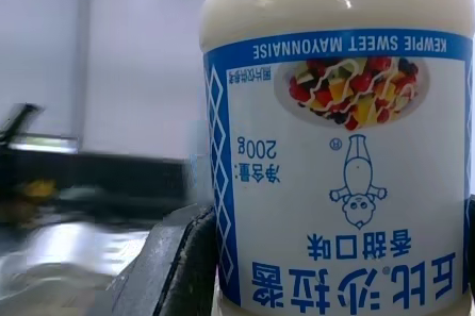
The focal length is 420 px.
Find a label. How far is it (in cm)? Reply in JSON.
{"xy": [340, 128], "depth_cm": 7.3}
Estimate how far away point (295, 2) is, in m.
0.072
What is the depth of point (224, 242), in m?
0.087
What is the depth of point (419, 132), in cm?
7.6
